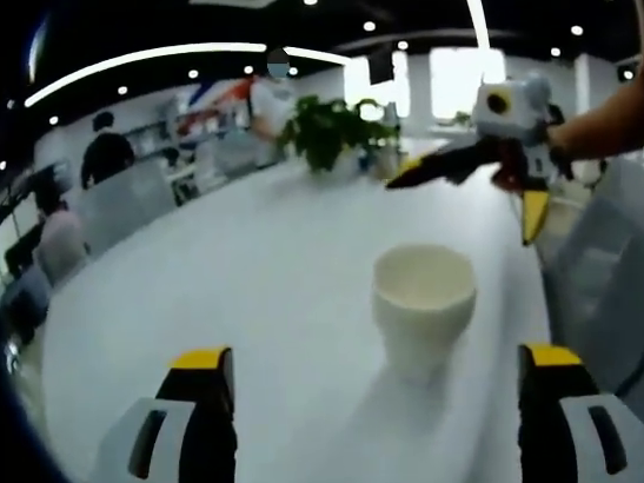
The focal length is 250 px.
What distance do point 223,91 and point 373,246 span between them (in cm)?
600.4

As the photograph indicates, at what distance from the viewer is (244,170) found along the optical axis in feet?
7.674

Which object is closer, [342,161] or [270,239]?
[270,239]

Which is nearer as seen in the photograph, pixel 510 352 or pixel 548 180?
pixel 548 180

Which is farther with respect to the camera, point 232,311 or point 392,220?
point 392,220

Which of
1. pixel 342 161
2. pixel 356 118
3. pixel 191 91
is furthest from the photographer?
pixel 191 91

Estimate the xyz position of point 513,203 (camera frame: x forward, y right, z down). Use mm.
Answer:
(486, 472, -99)

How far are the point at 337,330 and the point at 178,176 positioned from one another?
2.793 metres

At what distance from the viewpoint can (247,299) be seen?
34.7 cm

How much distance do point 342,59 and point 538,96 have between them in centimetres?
611.2

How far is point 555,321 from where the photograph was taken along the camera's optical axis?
0.206 m

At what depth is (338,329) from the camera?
271mm

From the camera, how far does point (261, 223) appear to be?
0.605 metres

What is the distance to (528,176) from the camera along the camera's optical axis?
5.98 inches

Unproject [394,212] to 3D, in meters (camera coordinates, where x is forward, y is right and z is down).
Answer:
(0.533, 0.160, -0.064)

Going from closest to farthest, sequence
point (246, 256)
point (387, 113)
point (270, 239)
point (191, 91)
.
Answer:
1. point (246, 256)
2. point (270, 239)
3. point (387, 113)
4. point (191, 91)

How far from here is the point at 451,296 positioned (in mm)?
129

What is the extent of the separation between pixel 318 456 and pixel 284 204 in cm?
63.0

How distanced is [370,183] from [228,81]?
19.163 ft

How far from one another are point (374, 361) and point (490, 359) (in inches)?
4.60

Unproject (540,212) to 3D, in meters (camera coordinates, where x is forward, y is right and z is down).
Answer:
(0.126, 0.152, -0.021)

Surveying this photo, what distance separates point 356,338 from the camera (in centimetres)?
25.4

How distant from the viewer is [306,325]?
0.285m
